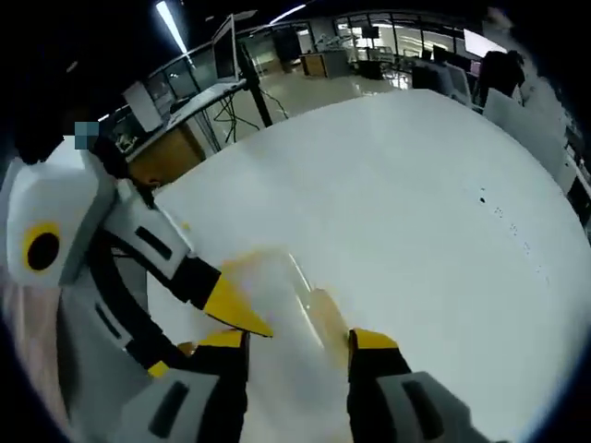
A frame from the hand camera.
| camera-to-container at [291, 281] distance (metres) | 0.221 |
| range the long white table at [416, 185] to the spot at pixel [270, 166] (metres) | 0.266 |
| the long white table at [416, 185] camera distance (metres) | 0.259 |
| sensor-to-spot at pixel [432, 253] distance (metres) | 0.196 |
| lens-to-spot at pixel [270, 166] distance (metres) | 0.359 |
| the spot at pixel [444, 350] camera range (metres) | 0.133 |
